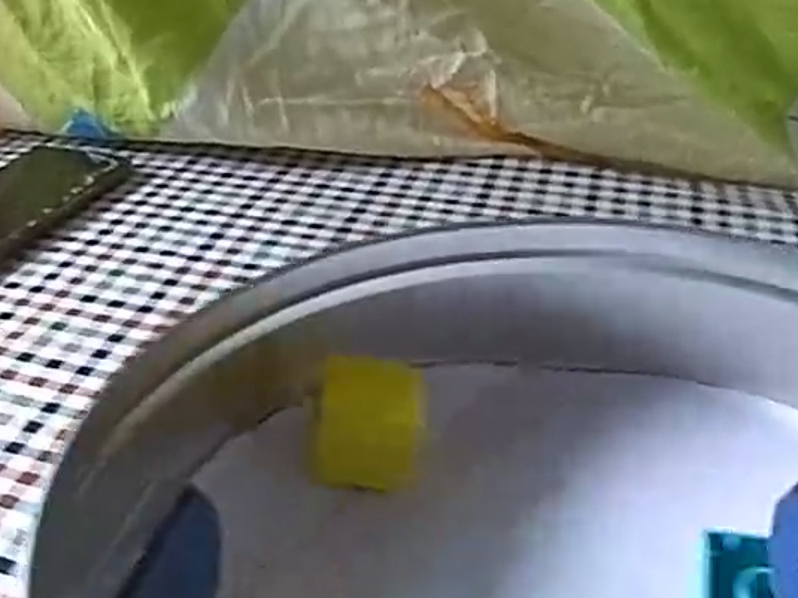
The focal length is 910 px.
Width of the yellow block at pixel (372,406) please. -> 0.031 metres
